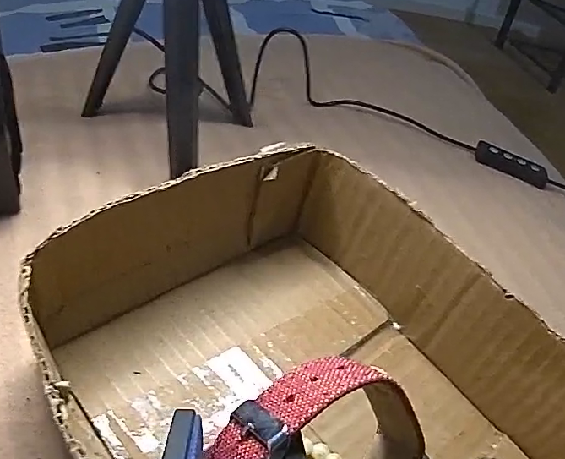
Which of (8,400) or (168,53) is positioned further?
(168,53)

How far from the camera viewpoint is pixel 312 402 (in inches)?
3.99

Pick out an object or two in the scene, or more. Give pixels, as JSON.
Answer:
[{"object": "wristwatch", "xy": [317, 431]}]

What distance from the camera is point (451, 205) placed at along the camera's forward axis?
36.8 cm

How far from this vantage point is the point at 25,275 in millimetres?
169

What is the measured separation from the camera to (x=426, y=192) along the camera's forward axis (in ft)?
1.23

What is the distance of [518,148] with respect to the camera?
1.569 feet

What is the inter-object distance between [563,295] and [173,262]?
26.3cm

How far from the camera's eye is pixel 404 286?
25.7 centimetres

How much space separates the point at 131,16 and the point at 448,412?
0.960 ft

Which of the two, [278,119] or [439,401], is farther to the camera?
[278,119]

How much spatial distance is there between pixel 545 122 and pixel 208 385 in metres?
1.50

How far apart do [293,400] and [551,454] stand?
183mm

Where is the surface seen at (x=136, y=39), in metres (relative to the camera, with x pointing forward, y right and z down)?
(0.495, -0.144, -0.198)

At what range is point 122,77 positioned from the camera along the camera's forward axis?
0.41 m

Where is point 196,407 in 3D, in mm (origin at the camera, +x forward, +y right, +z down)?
(207, -36, 74)

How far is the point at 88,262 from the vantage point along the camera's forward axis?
20.1 centimetres

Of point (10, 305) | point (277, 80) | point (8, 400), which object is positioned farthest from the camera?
point (277, 80)
